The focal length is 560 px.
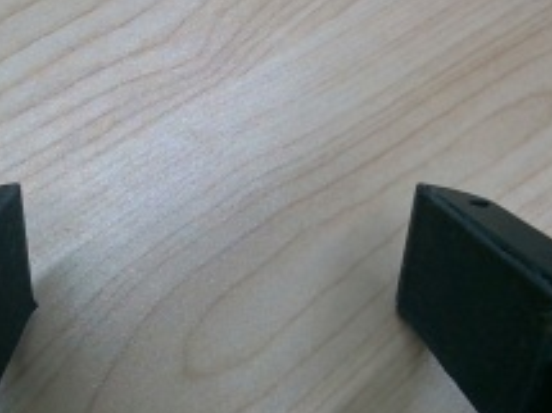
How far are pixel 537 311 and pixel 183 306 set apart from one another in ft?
0.190

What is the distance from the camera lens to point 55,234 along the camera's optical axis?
0.103 meters

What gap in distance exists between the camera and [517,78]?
5.59 inches

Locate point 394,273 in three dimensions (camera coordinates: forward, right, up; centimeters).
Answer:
(11.3, 2.2, -1.3)

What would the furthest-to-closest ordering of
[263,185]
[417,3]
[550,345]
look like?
[417,3], [263,185], [550,345]

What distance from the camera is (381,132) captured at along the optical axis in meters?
0.128

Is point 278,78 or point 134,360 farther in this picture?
point 278,78

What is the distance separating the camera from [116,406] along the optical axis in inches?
3.58

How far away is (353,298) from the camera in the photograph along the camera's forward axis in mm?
108

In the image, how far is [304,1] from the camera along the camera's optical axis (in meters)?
0.144

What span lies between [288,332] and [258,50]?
68 millimetres

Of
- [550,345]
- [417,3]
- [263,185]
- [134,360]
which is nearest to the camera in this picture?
[550,345]

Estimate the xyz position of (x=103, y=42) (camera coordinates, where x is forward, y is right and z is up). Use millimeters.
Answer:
(128, -40, 38)

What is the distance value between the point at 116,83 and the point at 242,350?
65mm

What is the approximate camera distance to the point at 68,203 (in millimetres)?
107

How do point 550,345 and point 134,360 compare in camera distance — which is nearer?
point 550,345

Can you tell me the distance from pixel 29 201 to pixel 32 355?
0.032 m

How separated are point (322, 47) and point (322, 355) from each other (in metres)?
0.073

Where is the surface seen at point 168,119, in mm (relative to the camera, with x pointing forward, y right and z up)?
(120, -24, 19)

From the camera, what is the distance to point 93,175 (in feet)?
0.364

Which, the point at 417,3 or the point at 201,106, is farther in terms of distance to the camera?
the point at 417,3

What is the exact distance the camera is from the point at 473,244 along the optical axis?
80 mm

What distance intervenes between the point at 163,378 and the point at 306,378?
0.084 ft
